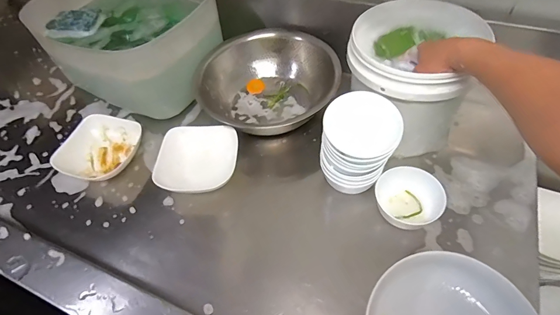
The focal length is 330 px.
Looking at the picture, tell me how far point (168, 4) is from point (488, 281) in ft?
2.697

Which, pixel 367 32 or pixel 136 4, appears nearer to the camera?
pixel 367 32

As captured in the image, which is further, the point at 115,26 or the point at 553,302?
the point at 115,26

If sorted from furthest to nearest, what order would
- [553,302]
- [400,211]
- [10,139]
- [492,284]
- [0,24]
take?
[0,24], [10,139], [553,302], [400,211], [492,284]

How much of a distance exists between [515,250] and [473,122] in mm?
325

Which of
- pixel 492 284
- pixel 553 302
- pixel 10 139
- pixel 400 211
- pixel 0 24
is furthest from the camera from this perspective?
pixel 0 24

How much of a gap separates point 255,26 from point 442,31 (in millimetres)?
426

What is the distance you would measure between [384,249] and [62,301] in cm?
51.4

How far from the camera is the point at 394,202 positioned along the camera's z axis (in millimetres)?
575

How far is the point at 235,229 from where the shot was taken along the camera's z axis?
610 mm

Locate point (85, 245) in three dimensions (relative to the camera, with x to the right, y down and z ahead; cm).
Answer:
(-33.4, 15.0, 57.1)

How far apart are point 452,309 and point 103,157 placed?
2.194ft

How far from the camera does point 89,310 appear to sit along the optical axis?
493 millimetres

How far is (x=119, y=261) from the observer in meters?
0.557

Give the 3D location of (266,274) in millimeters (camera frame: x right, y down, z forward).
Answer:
(-23, 197, 562)

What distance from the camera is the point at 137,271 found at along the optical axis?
548mm

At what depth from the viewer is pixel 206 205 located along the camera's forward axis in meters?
0.625

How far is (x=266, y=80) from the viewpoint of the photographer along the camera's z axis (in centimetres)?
79.3

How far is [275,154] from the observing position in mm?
685

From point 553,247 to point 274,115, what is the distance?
0.615 m

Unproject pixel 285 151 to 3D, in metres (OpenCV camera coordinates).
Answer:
(0.011, -0.011, 0.689)

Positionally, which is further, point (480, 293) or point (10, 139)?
point (10, 139)

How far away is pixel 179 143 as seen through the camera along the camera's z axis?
2.130ft
